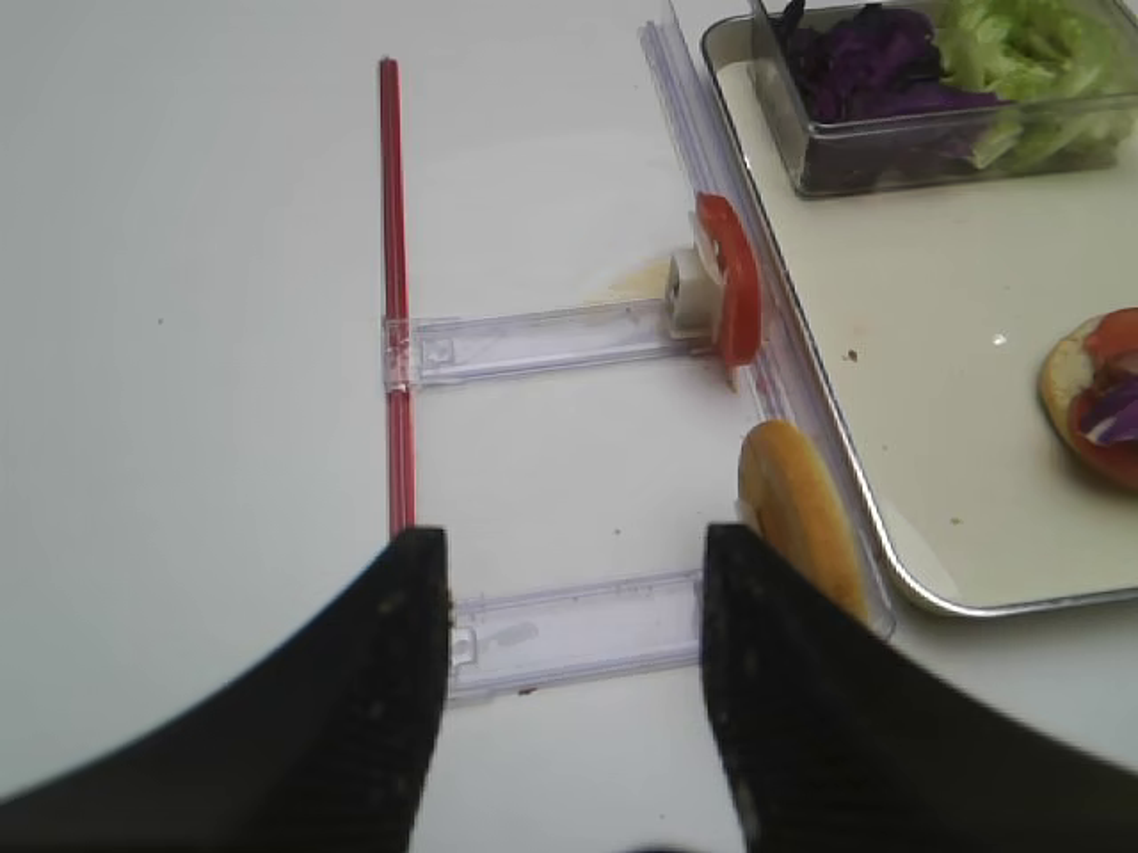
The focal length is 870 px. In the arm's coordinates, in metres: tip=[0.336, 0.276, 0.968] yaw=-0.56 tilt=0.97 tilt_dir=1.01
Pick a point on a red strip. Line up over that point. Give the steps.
Red strip: at (400, 427)
Spot straight below the gripper: (568, 821)
Gap right in the picture ≈ -0.074 m
Gap up in the picture ≈ 0.157 m
Picture right, in the arm's axes = (cos(yaw), sin(yaw)) = (cos(-0.56), sin(-0.56)) = (0.847, -0.531)
Picture up, in the arm's axes = (-sin(yaw), cos(yaw)) = (0.531, 0.847)
Move = gap right × picture right + gap up × picture up = -0.074 × (0.847, -0.531) + 0.157 × (0.531, 0.847) = (0.021, 0.172) m
Target = tip + move = (0.336, 0.276) + (0.021, 0.172) = (0.357, 0.448) m
Distance to move = √(0.021² + 0.172²) = 0.173 m
Lined up before moving (within 0.02 m)? 0.173 ≥ 0.02, so no
